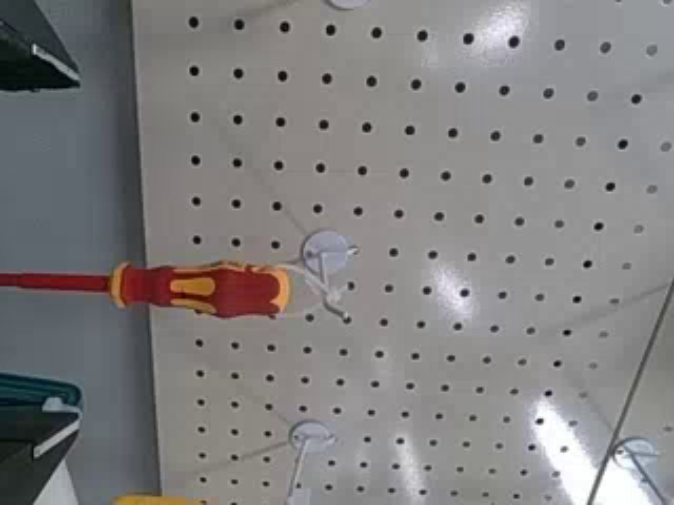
Question: Length of the straight line joining the spot at (247, 74) and the spot at (536, 97)?
1. 19 cm 2. 27 cm
Answer: 1

Question: What is the distance between the camera and the spot at (232, 179)?
1. 21 cm 2. 47 cm 3. 32 cm
Answer: 3

Question: Which of these is closer to the viewer: the spot at (599, 97) or the spot at (559, 415)?
1. the spot at (599, 97) 2. the spot at (559, 415)
Answer: 1

Question: If you measured straight from the spot at (599, 97) to the spot at (232, 179) with a ruler, what would you get?
1. 42 cm 2. 25 cm 3. 15 cm
Answer: 2

Question: Give the depth of the spot at (161, 482) relative to the camera.
1. 73 cm 2. 41 cm
Answer: 2

Question: How far does the spot at (161, 482) sit from the spot at (559, 415)?
1. 36 cm 2. 51 cm
Answer: 1

Question: Determine whether the spot at (247, 74) or the spot at (319, 447) is closer to the camera.
1. the spot at (319, 447) 2. the spot at (247, 74)
Answer: 2

Question: How far into the scene is the spot at (536, 97), counting from the camera?
1. 66 cm 2. 31 cm
Answer: 2

